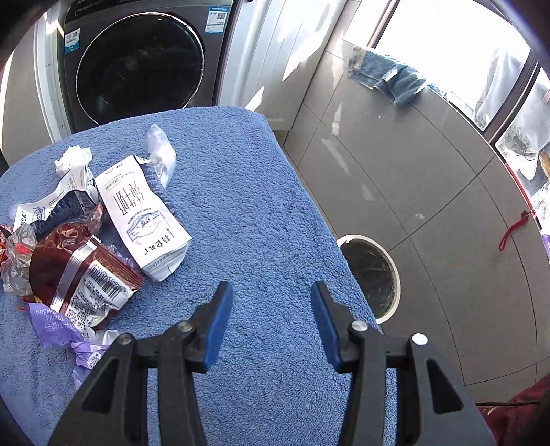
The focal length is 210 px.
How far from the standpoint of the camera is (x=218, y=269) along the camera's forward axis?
0.19 meters

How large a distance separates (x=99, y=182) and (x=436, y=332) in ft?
2.90

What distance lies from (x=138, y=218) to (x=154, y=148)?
0.09 m

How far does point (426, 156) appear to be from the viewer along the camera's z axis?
454mm

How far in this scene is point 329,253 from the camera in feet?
0.77

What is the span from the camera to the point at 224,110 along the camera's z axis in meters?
0.34

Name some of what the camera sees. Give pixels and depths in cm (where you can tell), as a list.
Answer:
- blue towel (398, 81): 42.7 cm
- dark front-loading washing machine (137, 65)
- bin (378, 278): 57.4 cm
- tall window (495, 69)

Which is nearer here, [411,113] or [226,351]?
[226,351]

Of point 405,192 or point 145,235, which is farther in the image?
point 405,192

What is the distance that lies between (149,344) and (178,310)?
102mm

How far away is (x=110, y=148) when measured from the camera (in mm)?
229

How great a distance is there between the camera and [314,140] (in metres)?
0.90

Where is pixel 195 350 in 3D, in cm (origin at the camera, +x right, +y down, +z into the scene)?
(-2.9, 4.6, 6.8)

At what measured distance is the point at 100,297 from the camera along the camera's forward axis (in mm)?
118

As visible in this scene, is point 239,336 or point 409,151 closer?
point 239,336

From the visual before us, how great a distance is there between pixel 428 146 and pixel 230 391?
2.208ft

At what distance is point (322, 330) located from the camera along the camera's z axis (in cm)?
9.0

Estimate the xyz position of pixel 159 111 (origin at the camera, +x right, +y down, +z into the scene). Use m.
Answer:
(-0.419, -0.446, 0.613)
